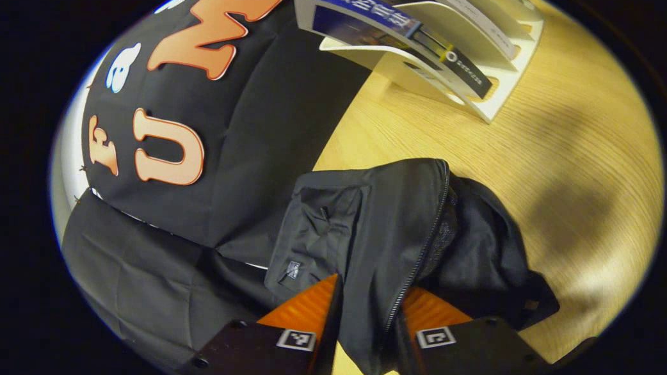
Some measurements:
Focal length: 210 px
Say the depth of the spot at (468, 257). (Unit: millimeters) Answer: Roughly 119 mm.
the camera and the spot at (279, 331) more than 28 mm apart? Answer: yes
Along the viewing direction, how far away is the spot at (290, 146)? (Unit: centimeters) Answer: Roughly 65.7 cm from the viewpoint.
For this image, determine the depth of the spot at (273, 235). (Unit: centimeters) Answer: The spot at (273, 235) sits about 91.4 cm away.
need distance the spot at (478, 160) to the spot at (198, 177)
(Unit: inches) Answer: 31.7 in or so.
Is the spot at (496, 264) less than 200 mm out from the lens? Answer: yes
